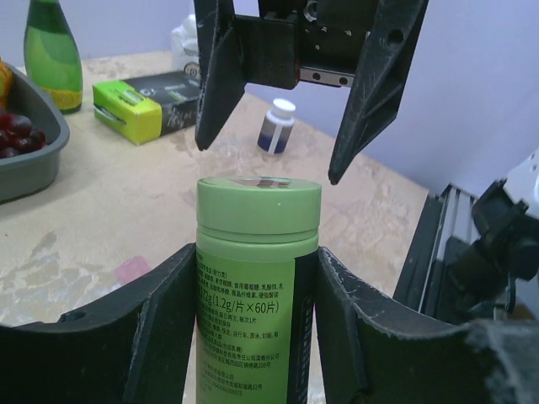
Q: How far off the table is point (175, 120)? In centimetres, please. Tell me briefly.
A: Its height is 2.4cm.
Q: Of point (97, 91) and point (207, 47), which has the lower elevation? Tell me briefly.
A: Point (97, 91) is lower.
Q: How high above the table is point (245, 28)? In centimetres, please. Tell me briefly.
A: Its height is 23.8cm.
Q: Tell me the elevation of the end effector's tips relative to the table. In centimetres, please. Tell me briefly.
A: The drop is 18.0cm.
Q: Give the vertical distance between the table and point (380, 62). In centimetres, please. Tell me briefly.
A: It's 25.7cm up.
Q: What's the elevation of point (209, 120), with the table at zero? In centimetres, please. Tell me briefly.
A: Its height is 18.9cm.
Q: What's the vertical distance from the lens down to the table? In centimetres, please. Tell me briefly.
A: It's 29.1cm up.
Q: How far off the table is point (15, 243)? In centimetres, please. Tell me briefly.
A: It's 0.0cm up.
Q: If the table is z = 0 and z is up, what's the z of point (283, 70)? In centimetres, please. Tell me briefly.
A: It's 22.0cm up.
